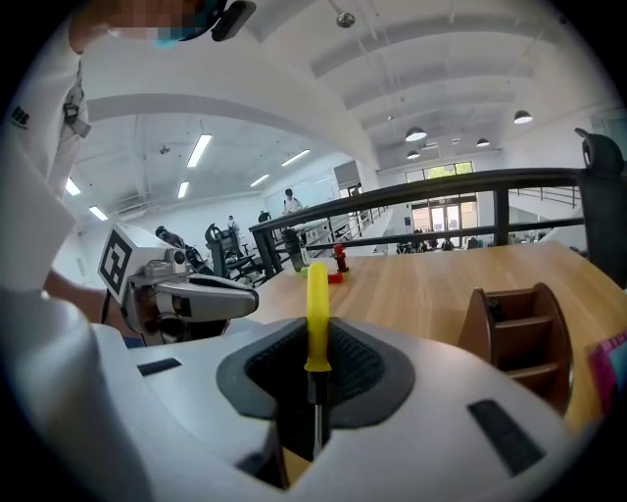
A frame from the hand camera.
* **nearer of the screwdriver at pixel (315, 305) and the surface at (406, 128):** the screwdriver at pixel (315, 305)
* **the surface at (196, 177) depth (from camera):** 14.1ft
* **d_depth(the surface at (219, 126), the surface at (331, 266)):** 6.4ft
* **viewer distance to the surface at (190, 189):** 14.1ft
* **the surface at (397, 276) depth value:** 1.3ft
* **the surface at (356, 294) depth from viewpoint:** 1.3ft
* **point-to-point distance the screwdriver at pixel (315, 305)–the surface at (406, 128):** 22.3ft
